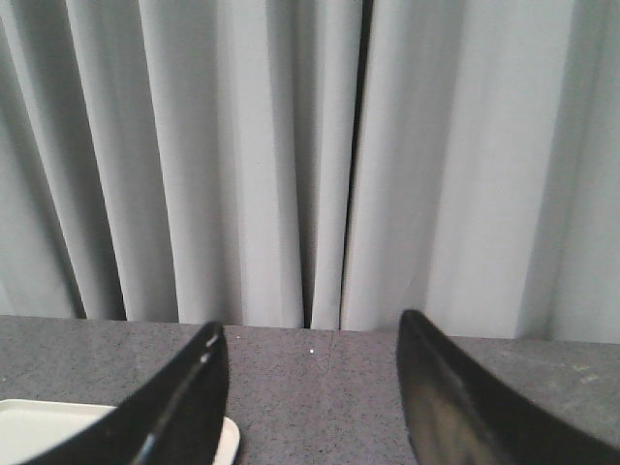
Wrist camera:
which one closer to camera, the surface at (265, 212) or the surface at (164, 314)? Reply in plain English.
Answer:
Of the surface at (164, 314) and the surface at (265, 212), the one nearer the lens is the surface at (265, 212).
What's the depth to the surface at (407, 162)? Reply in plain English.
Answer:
The distance from the camera to the surface at (407, 162) is 59.5 cm.
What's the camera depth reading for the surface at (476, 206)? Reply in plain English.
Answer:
The surface at (476, 206) lies at roughly 61.2 cm from the camera.
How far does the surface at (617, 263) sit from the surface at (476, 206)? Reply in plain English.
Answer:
The vector from the surface at (476, 206) to the surface at (617, 263) has a length of 19.2 cm.
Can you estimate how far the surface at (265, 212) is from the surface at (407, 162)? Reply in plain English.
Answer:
Measured in 3D, the distance from the surface at (407, 162) to the surface at (265, 212) is 19.2 cm.
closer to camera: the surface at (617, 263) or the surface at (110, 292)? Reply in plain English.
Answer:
Measured from the camera, the closer of the surface at (617, 263) and the surface at (110, 292) is the surface at (617, 263).
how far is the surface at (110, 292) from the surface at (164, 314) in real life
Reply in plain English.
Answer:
Taking depth into account, the surface at (164, 314) and the surface at (110, 292) are 8.9 cm apart.
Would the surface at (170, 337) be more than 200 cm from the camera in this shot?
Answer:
Nope.
